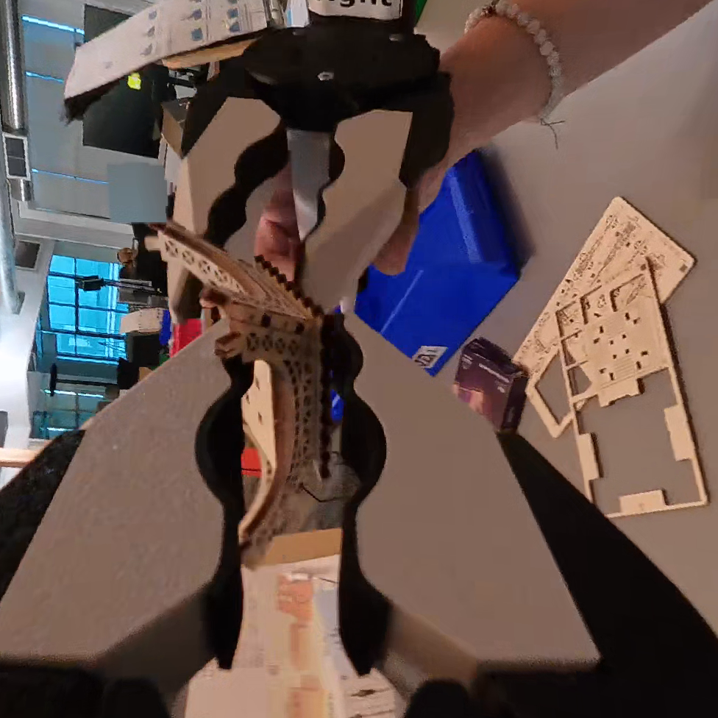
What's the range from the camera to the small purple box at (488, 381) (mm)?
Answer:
approximately 558 mm
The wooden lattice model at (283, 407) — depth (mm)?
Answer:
approximately 132 mm
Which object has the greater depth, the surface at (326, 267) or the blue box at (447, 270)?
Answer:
the blue box at (447, 270)
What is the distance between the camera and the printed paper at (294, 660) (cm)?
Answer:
approximately 51.0 cm
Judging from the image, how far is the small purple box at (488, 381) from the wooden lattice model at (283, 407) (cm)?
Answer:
approximately 44.6 cm
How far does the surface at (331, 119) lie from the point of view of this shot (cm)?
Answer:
approximately 23.1 cm
